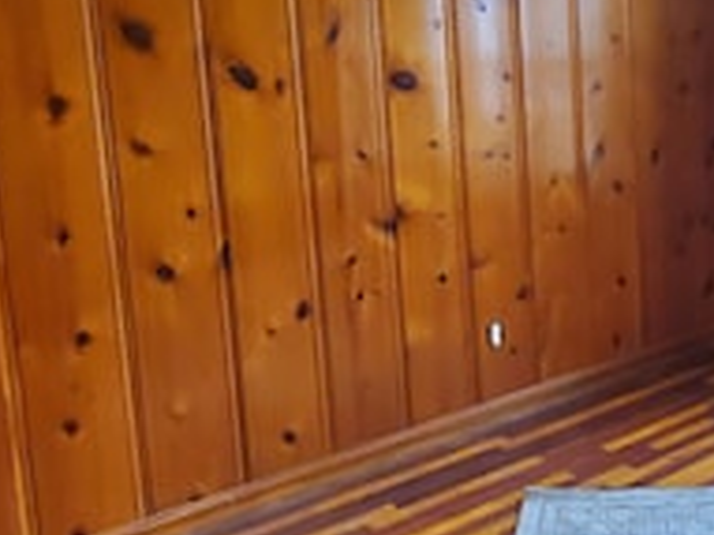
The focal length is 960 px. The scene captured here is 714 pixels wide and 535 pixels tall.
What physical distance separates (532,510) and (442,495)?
33 centimetres

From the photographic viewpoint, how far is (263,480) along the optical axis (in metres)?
3.27

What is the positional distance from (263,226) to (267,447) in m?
0.69

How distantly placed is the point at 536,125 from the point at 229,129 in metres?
1.18

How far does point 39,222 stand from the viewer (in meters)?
2.88

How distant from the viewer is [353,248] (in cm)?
334

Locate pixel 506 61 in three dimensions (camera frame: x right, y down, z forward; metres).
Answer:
(0.56, -0.76, 3.51)

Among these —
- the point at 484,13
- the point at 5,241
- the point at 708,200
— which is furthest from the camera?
the point at 708,200

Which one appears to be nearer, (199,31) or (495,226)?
(199,31)

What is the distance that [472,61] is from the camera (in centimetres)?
345

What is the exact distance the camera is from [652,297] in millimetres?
4027

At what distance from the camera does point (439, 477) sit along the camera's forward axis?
3.28m

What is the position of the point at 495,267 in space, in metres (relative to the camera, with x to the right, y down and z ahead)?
(0.54, 0.00, 3.64)

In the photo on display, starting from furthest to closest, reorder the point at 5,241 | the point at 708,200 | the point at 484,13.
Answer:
1. the point at 708,200
2. the point at 484,13
3. the point at 5,241

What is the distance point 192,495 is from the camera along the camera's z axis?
125 inches

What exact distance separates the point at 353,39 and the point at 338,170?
430 millimetres

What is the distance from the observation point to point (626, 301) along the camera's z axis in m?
3.96

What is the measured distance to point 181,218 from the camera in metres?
3.05

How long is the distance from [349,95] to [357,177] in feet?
0.89

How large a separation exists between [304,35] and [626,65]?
140 centimetres

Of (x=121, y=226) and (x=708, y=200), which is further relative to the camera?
(x=708, y=200)

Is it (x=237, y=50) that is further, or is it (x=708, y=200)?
(x=708, y=200)

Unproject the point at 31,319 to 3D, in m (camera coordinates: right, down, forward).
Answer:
(-0.80, 0.12, 2.91)
